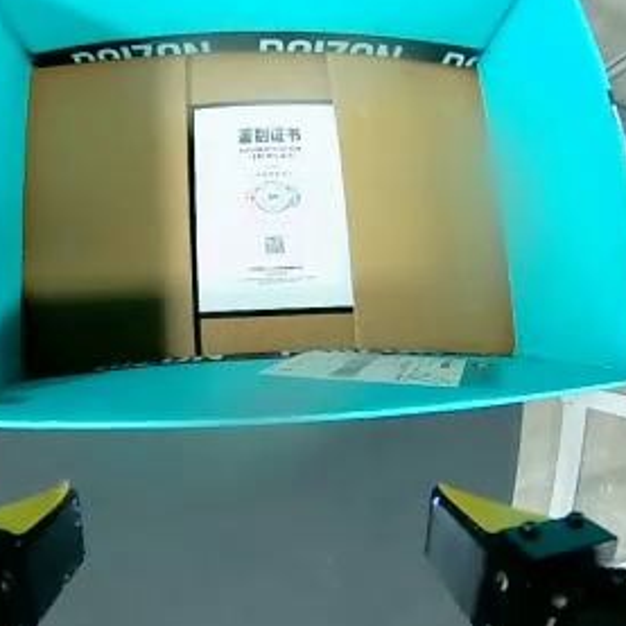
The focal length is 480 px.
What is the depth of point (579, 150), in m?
0.233
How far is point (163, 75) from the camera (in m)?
0.343
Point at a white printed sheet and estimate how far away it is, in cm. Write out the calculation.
Position in the image: (265, 202)
Opposite edges: (193, 212), (344, 207)
Size in the image = √((344 − 193)² + (212 − 207)²) = 151 px
Actual size ≈ 11.3 cm
Depth = focal length × actual size / size in the image = 480 × 11.3 / 151 = 35.9 cm
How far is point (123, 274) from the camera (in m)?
0.344
